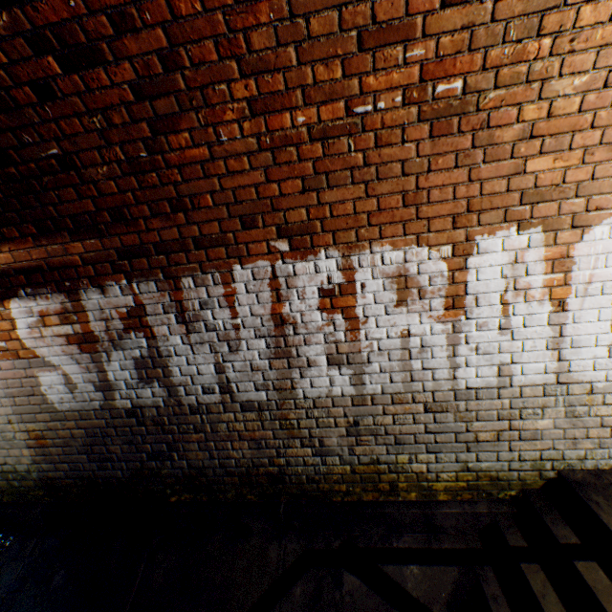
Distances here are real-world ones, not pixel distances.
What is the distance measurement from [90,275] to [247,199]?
1438 millimetres

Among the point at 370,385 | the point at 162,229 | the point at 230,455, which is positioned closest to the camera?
the point at 162,229

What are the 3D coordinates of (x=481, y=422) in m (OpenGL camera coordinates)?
(1.36, -0.90, -2.38)

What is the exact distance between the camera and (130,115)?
1796 mm

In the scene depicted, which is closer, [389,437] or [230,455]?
[389,437]

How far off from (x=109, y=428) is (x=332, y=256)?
8.50 feet

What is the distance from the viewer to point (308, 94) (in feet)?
5.55

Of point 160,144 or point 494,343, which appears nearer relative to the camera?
point 160,144

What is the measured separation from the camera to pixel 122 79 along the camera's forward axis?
167 centimetres

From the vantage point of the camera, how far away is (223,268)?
2.28 metres

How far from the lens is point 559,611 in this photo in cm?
182

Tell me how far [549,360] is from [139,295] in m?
3.12

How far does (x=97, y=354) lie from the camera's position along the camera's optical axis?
8.68 ft

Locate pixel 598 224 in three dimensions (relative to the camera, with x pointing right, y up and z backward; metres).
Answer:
(1.83, 0.51, -1.91)

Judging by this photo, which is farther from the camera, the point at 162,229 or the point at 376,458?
the point at 376,458

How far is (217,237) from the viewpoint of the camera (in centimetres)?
220

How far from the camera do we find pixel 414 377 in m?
2.35

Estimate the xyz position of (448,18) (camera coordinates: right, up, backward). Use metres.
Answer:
(0.68, 1.37, -1.46)

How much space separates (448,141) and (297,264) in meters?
1.19

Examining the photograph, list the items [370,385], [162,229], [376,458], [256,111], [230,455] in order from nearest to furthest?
1. [256,111]
2. [162,229]
3. [370,385]
4. [376,458]
5. [230,455]

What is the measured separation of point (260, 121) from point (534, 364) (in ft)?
8.12

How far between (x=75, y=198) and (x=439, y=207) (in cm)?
249

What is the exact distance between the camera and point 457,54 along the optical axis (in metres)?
1.55
